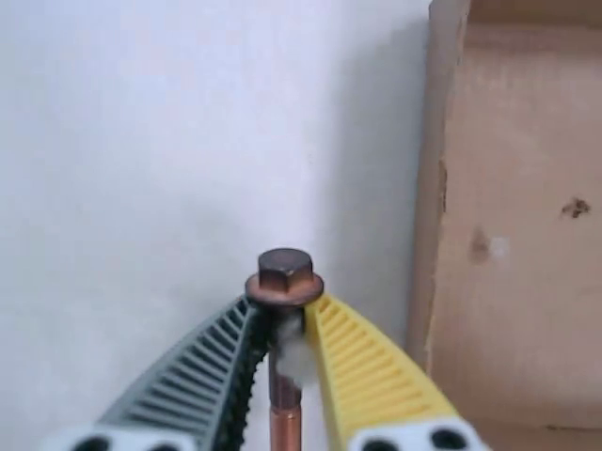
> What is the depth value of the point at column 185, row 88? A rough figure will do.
144 mm
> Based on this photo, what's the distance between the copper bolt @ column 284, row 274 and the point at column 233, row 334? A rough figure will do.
20 mm
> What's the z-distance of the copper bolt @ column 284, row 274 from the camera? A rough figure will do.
110 mm
